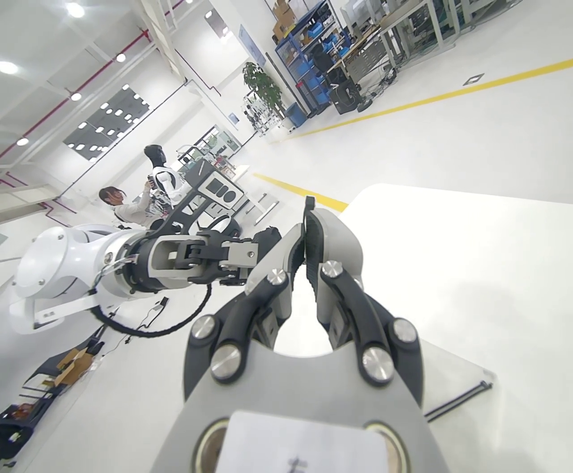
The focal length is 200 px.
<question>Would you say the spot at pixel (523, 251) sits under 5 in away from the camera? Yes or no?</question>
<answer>No.</answer>
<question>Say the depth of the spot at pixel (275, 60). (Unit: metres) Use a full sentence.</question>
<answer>Looking through the camera, the spot at pixel (275, 60) is about 4.842 m away.</answer>
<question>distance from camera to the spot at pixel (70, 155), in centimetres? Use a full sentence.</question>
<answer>From the lens, the spot at pixel (70, 155) is about 552.0 cm away.</answer>
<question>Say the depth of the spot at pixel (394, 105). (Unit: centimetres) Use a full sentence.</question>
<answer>Looking through the camera, the spot at pixel (394, 105) is about 258.3 cm away.</answer>
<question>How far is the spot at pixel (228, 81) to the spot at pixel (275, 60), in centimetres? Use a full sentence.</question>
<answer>The vector from the spot at pixel (228, 81) to the spot at pixel (275, 60) has a length of 218.1 cm.</answer>
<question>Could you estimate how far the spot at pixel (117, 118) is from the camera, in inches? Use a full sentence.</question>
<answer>The distance from the camera to the spot at pixel (117, 118) is 227.3 in.</answer>
